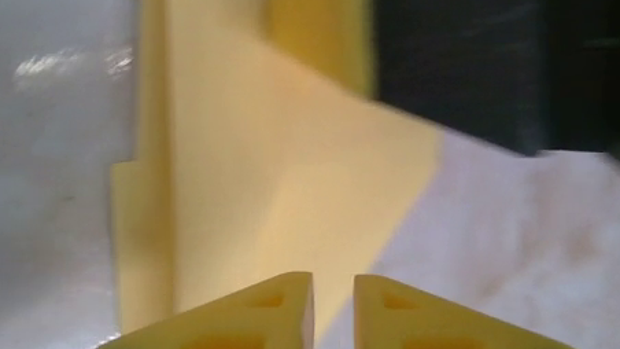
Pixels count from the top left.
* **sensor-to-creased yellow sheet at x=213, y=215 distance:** 13.0 cm
